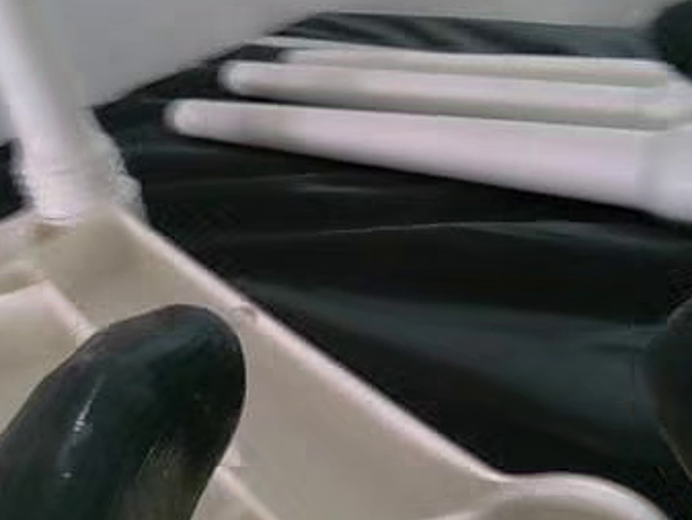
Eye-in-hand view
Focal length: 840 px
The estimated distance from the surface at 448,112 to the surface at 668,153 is 178 millimeters.
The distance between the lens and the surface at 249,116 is 553 millimeters.
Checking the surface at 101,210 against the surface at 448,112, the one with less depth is the surface at 101,210.
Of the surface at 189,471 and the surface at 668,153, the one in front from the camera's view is the surface at 189,471.
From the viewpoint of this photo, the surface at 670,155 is 390 millimeters away.
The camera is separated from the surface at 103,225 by 419 millimeters.
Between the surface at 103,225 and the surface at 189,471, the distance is 354 millimeters.
